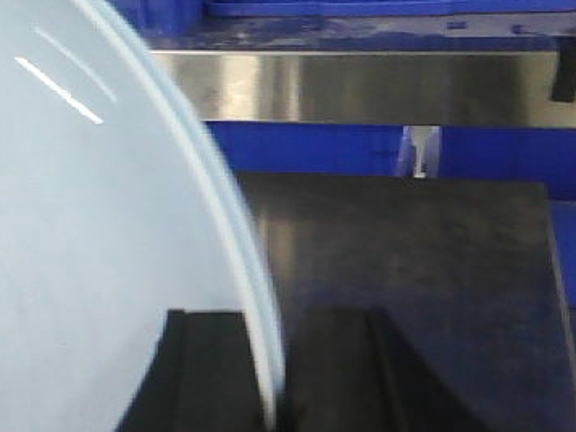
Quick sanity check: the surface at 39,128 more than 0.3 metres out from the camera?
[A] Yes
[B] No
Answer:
B
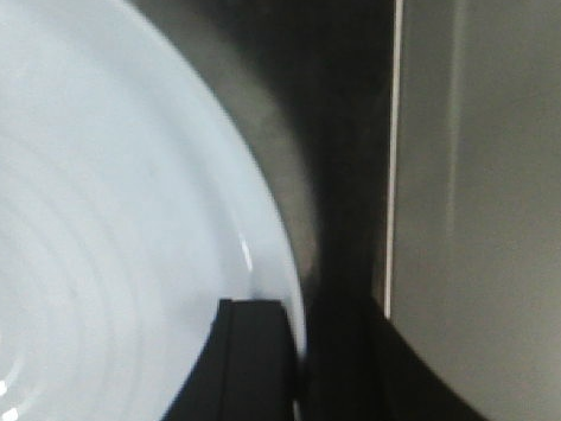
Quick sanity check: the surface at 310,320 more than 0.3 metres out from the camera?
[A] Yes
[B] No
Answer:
B
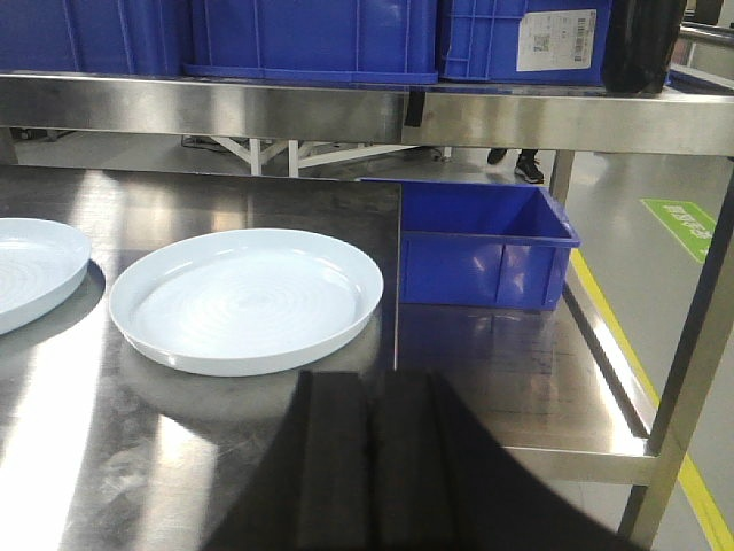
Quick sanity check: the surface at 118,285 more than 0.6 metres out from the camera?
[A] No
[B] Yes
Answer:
A
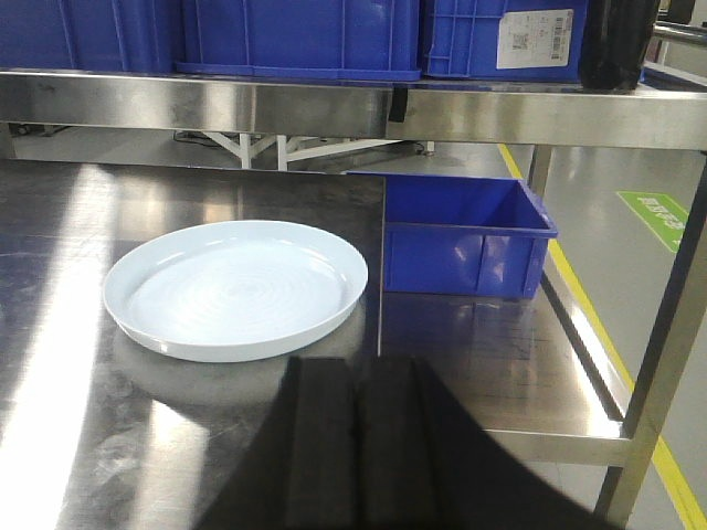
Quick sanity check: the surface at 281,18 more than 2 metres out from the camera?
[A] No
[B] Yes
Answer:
A
